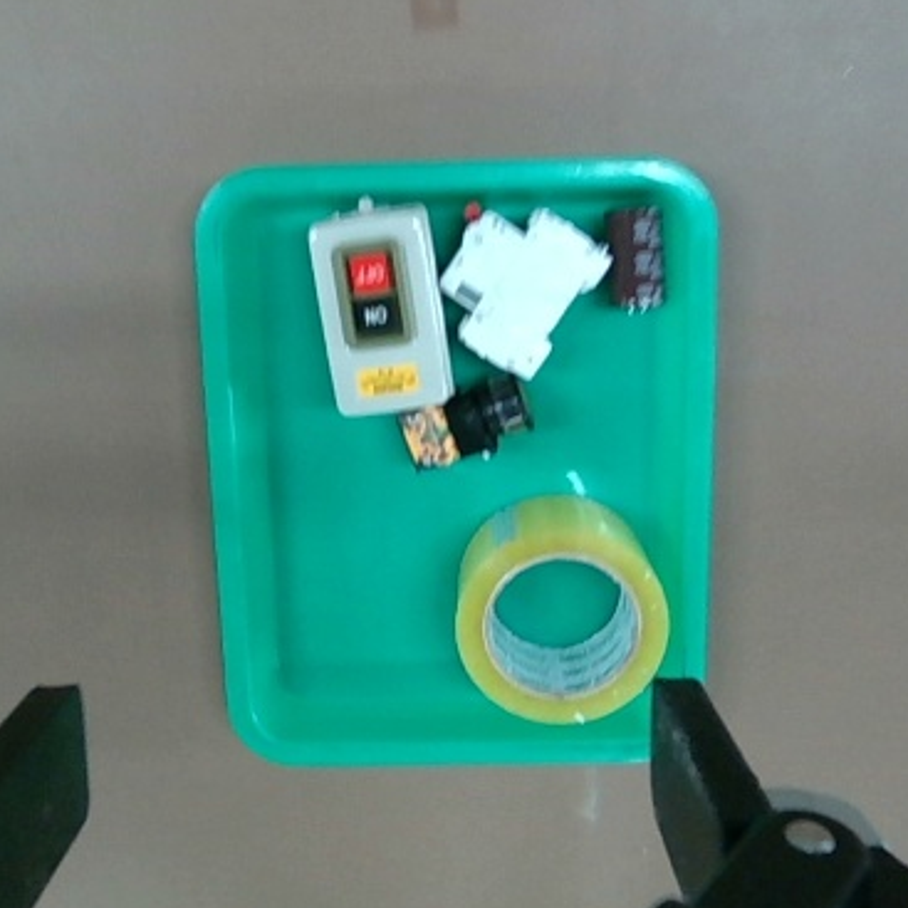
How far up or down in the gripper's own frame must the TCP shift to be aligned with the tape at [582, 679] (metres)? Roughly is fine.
down 0.15 m

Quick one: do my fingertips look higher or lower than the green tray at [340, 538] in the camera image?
lower

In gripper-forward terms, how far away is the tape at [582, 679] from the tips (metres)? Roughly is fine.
0.34 m

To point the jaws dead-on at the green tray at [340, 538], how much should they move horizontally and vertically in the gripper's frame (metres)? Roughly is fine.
left 0.04 m and down 0.08 m

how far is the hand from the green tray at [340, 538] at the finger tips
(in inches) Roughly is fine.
15 in

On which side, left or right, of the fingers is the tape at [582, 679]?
right

